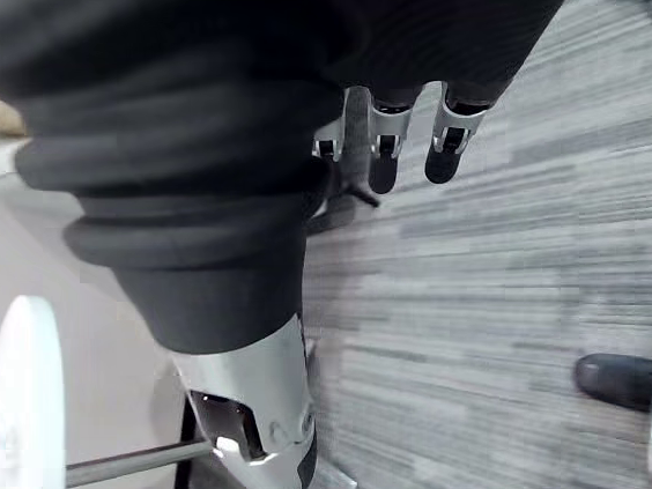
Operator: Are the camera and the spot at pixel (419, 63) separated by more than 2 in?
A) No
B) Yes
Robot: B) Yes
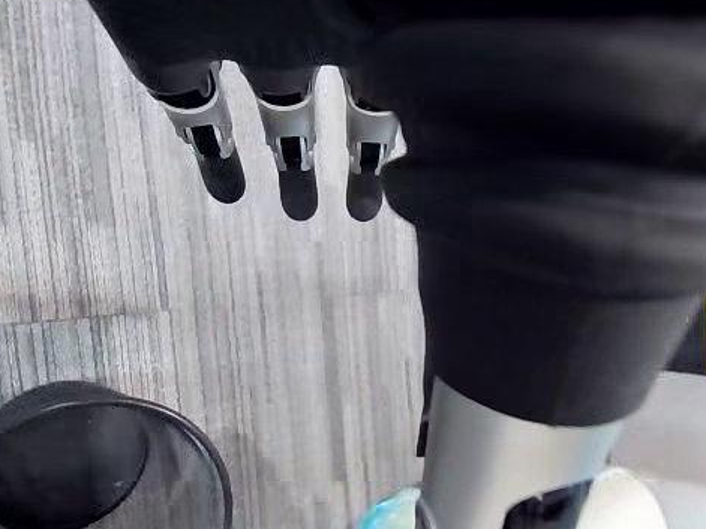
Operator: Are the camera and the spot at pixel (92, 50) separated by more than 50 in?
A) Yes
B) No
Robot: B) No
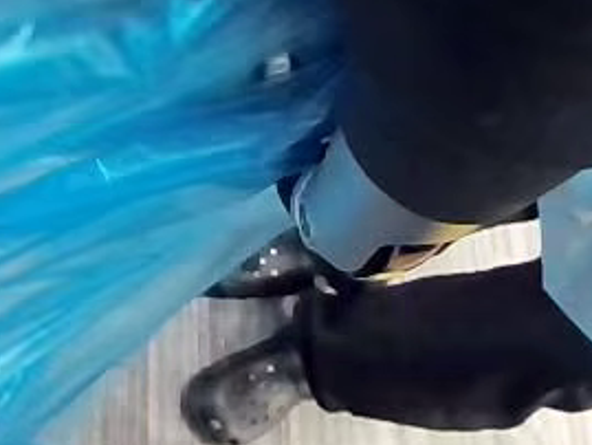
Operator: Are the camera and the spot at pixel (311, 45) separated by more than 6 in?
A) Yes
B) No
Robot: B) No
